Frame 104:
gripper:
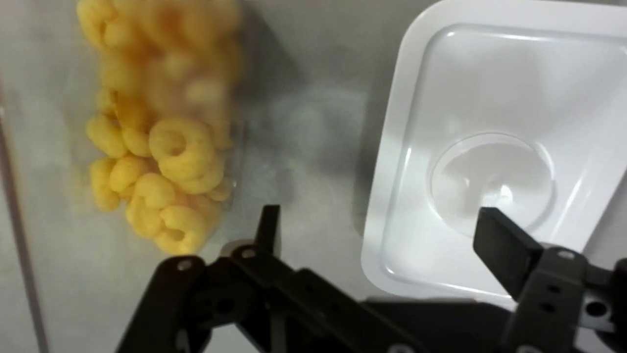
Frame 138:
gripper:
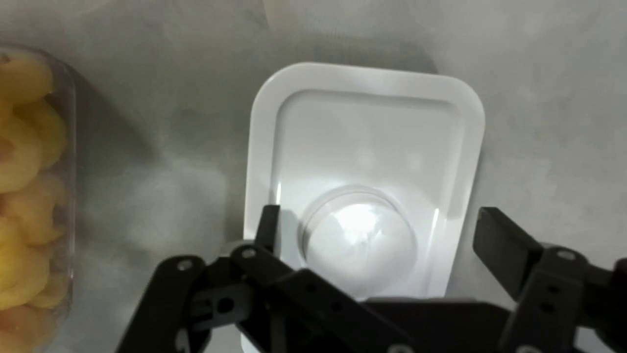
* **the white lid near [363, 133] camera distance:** 0.155m
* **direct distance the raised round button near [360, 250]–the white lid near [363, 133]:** 0.052m
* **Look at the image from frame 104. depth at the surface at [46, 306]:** 0.357m
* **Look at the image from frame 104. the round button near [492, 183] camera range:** 0.167m
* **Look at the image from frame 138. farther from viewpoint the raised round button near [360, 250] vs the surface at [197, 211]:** the surface at [197, 211]
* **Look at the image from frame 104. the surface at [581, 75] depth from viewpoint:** 0.147m
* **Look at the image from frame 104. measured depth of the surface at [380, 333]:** 0.074m
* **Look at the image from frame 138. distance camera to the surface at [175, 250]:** 0.195m
